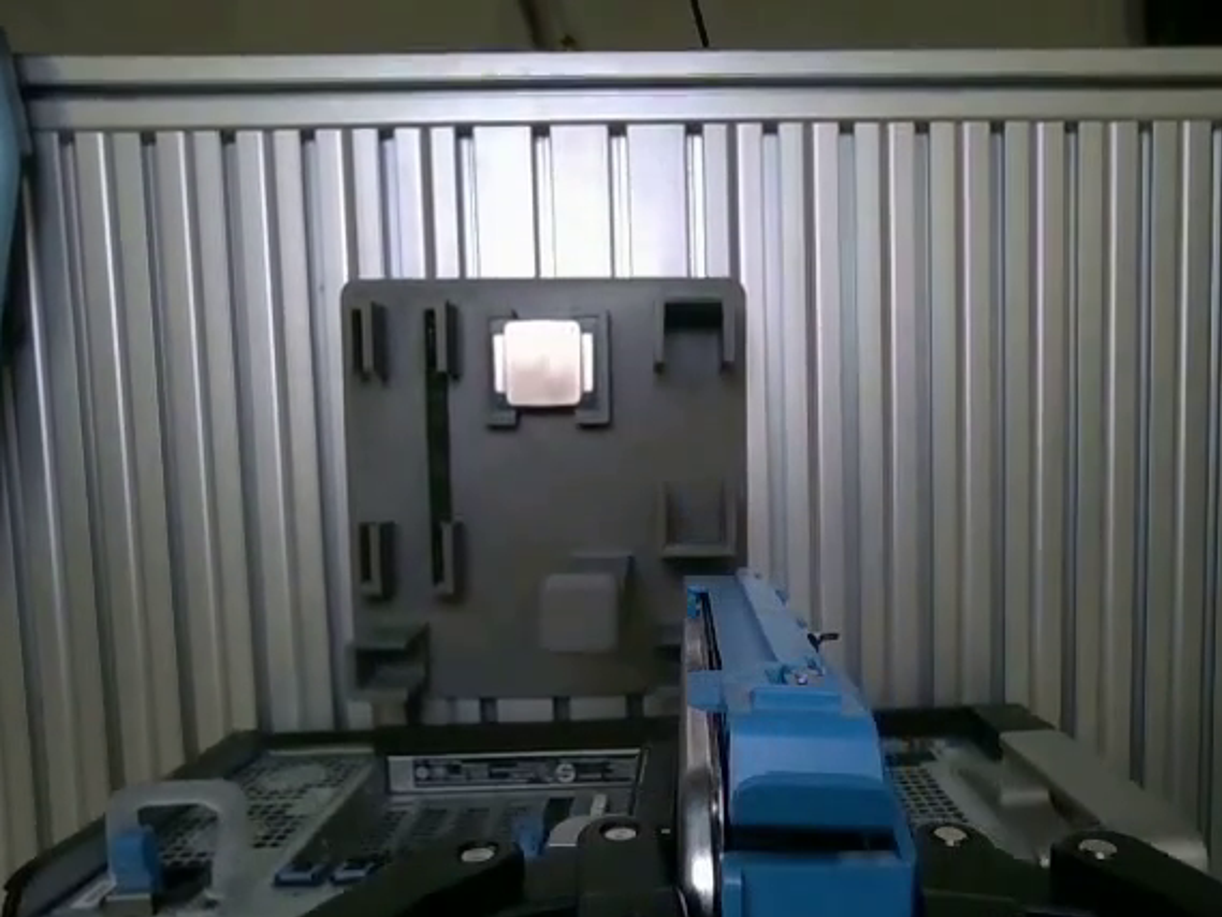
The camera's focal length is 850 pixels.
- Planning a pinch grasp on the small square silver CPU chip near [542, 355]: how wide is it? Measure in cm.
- I'd estimate 4.8 cm.
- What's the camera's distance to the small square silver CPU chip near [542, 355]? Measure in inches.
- Maybe 16.6 in.
